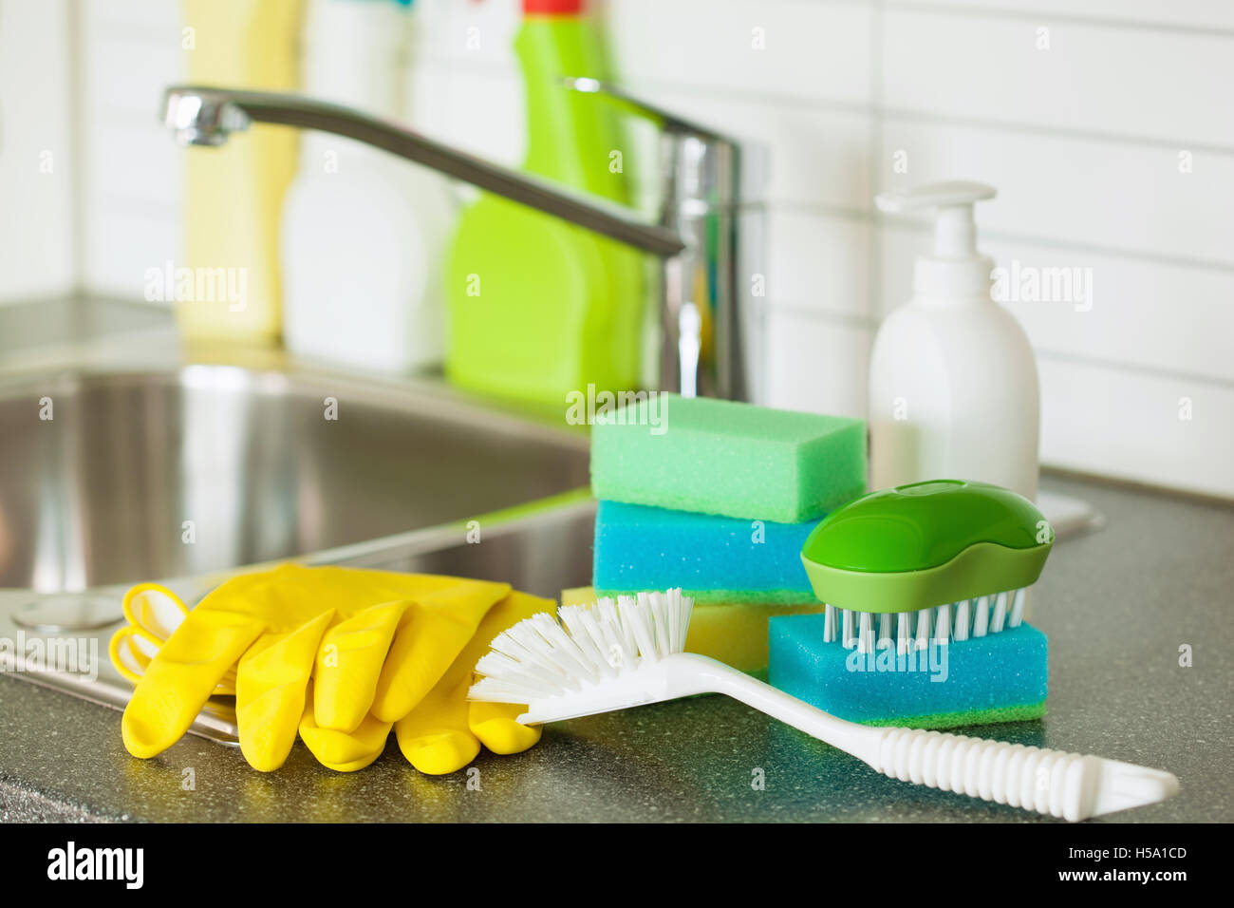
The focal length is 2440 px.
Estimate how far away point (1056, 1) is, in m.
1.165
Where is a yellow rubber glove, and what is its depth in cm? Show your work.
Location: (299, 646)
Edges: (124, 709), (506, 591)
Size in pixels = √((506 - 124)² + (709 - 591)²) = 400 px
True size ≈ 14.1 cm
Distance = focal length × true size / size in pixels = 2440 × 14.1 / 400 = 86.0 cm
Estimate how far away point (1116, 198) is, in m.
1.164
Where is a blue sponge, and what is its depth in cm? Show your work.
Location: (913, 683)
Edges: (770, 669), (1044, 686)
Size in pixels = √((1044 - 770)² + (686 - 669)²) = 275 px
True size ≈ 9.7 cm
Distance = focal length × true size / size in pixels = 2440 × 9.7 / 275 = 86.1 cm
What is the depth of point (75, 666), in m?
0.935
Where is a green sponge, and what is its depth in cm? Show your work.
Location: (727, 459)
Edges: (591, 451), (863, 466)
Size in pixels = √((863 - 591)² + (466 - 451)²) = 272 px
True size ≈ 10.0 cm
Distance = focal length × true size / size in pixels = 2440 × 10.0 / 272 = 89.7 cm
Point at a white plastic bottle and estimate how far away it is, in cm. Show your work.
Location: (951, 364)
Edges: (942, 183), (959, 477)
Size in pixels = √((959 - 942)² + (477 - 183)²) = 294 px
True size ≈ 11.3 cm
Distance = focal length × true size / size in pixels = 2440 × 11.3 / 294 = 93.8 cm
